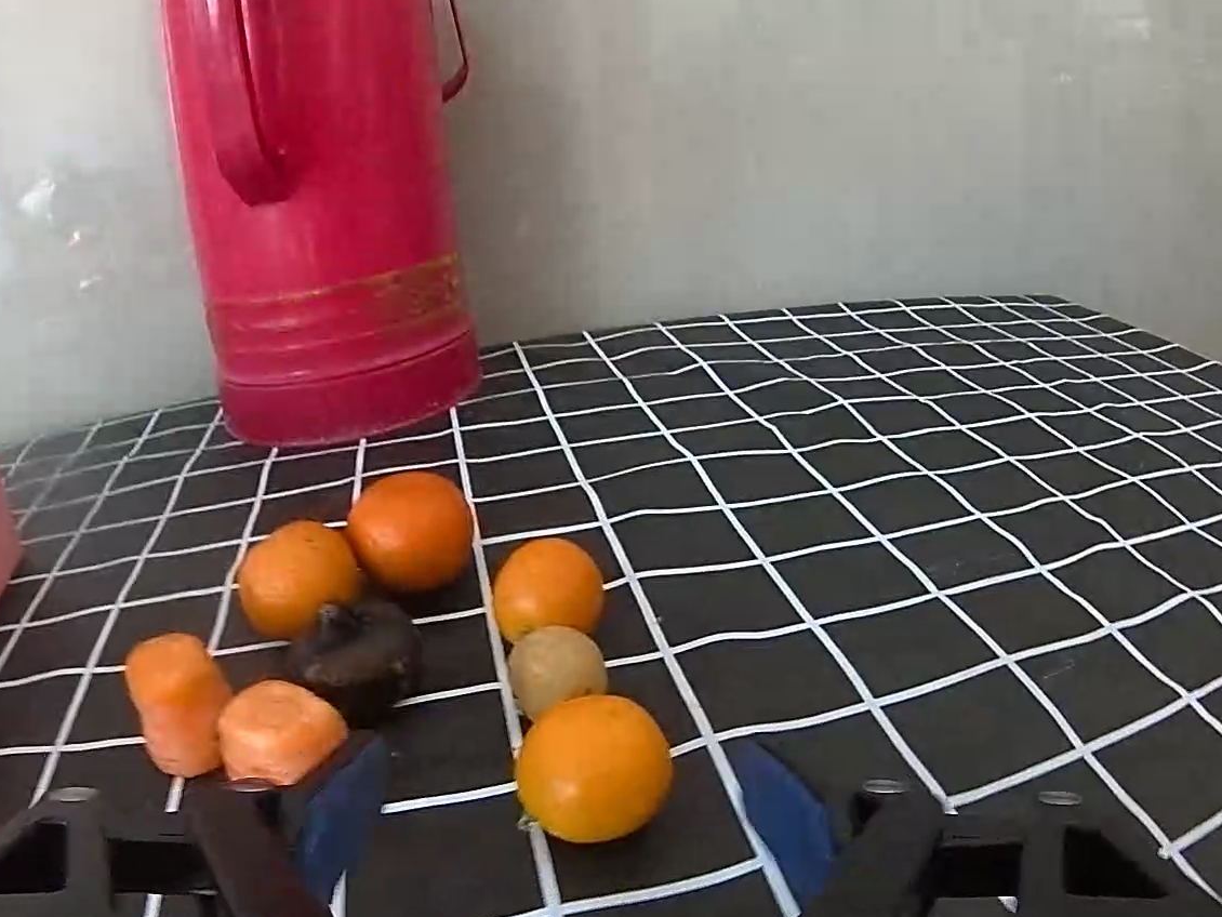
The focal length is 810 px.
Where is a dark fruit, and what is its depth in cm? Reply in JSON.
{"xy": [357, 656], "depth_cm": 20.6}
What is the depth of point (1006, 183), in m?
0.54
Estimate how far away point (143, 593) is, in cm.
27.9
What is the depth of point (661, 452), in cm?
34.5
